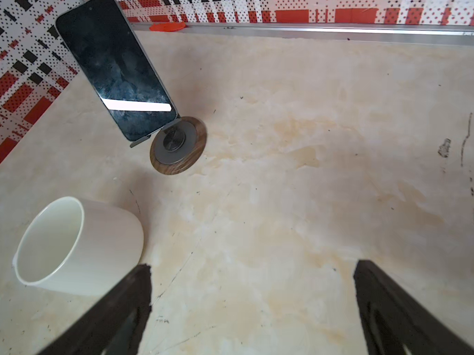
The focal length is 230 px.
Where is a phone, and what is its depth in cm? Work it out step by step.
Pixel: (94, 29)
Endpoints: (91, 83), (144, 53)
Size in the image = √((144 - 91)² + (83 - 53)²) = 61 px
Real size ≈ 7.1 cm
Depth = focal length · real size / size in the image = 230 · 7.1 / 61 = 26.8 cm
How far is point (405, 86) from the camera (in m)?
0.295
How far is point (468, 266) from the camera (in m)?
0.199
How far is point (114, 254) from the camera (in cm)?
25.3
